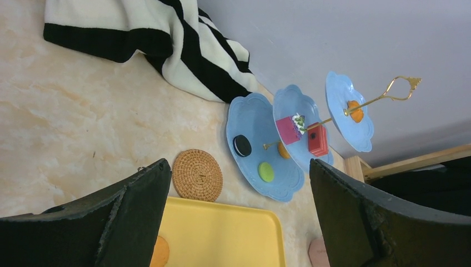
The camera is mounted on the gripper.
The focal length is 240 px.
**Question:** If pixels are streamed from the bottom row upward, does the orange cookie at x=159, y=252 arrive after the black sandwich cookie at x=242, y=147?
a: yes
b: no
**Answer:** b

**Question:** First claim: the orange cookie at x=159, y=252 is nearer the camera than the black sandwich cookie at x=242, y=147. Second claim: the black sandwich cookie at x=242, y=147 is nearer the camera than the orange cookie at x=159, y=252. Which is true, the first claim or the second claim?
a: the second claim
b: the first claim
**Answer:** b

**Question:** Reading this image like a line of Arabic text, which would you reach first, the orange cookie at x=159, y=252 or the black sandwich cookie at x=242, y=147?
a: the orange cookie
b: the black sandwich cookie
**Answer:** b

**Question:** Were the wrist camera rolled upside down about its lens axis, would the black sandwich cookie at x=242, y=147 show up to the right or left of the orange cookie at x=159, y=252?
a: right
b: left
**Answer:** b

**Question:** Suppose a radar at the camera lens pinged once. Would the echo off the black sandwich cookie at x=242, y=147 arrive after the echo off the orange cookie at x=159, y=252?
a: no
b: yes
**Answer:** b

